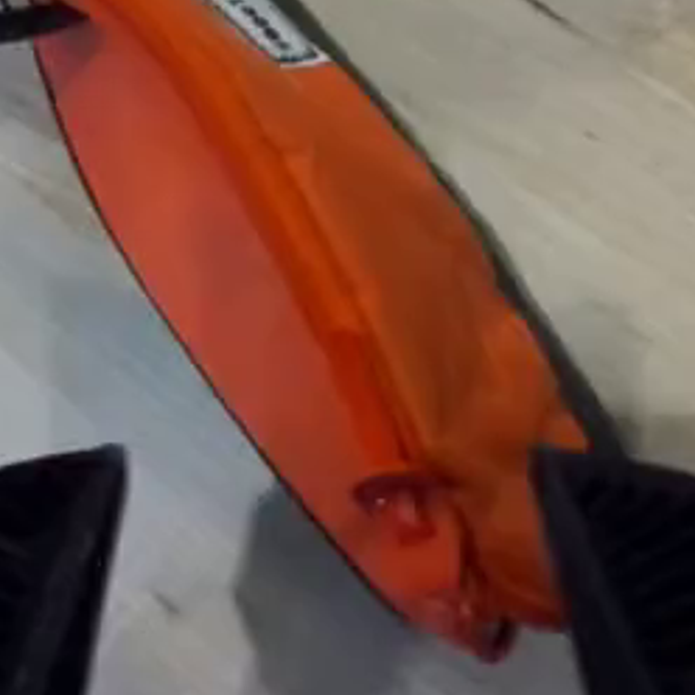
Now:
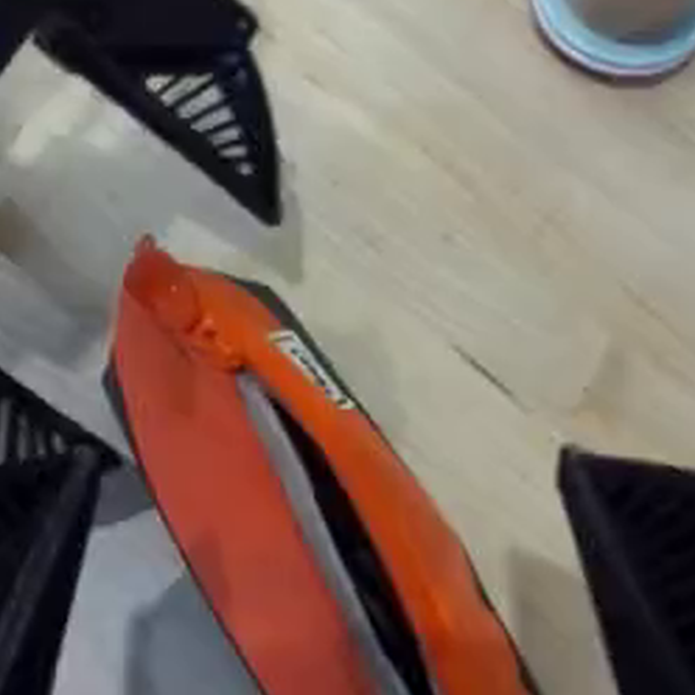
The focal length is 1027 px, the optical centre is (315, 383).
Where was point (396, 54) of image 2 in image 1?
out of view
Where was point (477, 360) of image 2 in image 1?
out of view
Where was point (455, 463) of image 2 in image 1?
[493, 127]
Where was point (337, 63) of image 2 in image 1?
out of view
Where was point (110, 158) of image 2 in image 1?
out of view
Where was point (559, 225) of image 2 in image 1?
out of view
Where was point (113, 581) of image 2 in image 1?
[94, 319]
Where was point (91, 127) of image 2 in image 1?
out of view
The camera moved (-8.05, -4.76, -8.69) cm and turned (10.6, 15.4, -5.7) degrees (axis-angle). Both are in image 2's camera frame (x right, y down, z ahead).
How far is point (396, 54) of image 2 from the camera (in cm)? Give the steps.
In image 1: out of view, so can't triangulate
Depth by eye: about 44.0 cm
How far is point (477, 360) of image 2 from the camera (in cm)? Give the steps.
In image 1: out of view, so can't triangulate
Depth by eye: about 40.8 cm
